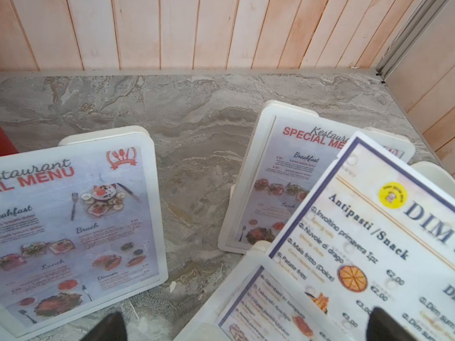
[request] Where does the white menu holder @ (x=64, y=269) sit laterally compared with the fingertips?
1. 16 cm to the right
2. 16 cm to the left
[reply] 2
[request] Fingertips: closer than 4 cm to the Dim Sum Inn menu @ (x=377, y=242)?
1. Yes
2. No
[reply] 2
[request] remaining TCP advance to the white menu holder @ (x=64, y=269)?
1. 11 cm
2. 24 cm
3. 8 cm
4. 17 cm
[reply] 1
